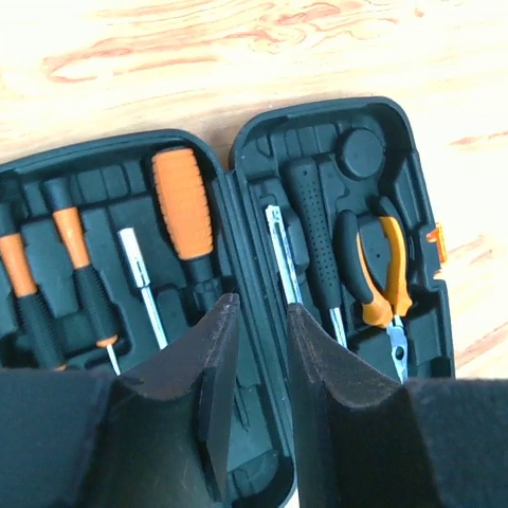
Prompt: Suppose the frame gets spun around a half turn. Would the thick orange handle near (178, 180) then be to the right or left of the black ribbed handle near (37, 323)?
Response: left

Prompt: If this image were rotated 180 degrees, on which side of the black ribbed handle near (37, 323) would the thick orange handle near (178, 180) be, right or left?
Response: left

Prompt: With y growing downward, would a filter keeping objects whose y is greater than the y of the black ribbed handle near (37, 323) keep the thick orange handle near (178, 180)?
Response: no

